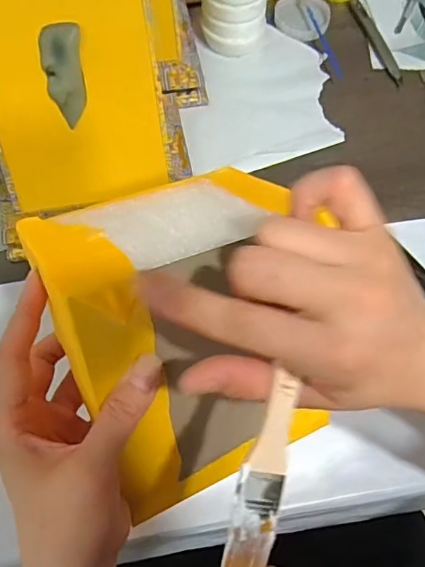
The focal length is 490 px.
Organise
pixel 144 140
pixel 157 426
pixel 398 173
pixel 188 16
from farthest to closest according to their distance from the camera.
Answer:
1. pixel 188 16
2. pixel 398 173
3. pixel 144 140
4. pixel 157 426

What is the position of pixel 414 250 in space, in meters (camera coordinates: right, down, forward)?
(0.207, -0.034, 0.504)

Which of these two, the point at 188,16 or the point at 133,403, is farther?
the point at 188,16

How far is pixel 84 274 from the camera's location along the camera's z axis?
236mm

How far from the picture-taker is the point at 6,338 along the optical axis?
0.256 m

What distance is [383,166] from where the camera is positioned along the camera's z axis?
570 millimetres

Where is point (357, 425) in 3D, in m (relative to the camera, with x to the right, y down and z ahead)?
(0.126, 0.124, 0.420)

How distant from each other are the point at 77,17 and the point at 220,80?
0.241m

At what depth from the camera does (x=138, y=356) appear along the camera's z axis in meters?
0.244

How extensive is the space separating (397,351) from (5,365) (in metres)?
0.192

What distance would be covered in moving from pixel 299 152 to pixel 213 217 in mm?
326

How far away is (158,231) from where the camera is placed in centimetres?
27.2

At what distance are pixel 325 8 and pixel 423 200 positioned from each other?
300mm

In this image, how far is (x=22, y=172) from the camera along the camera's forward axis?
0.460 meters

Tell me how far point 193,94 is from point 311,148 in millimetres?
153

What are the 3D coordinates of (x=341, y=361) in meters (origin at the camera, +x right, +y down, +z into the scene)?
(0.050, 0.030, 0.189)

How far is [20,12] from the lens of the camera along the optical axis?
405mm

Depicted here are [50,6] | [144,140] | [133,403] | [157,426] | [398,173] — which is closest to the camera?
[133,403]

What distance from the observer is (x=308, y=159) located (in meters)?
0.578

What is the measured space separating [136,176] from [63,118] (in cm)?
7.9

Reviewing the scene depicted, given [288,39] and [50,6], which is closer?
[50,6]

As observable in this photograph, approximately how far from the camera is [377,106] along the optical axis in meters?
0.608

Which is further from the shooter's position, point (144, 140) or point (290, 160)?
point (290, 160)
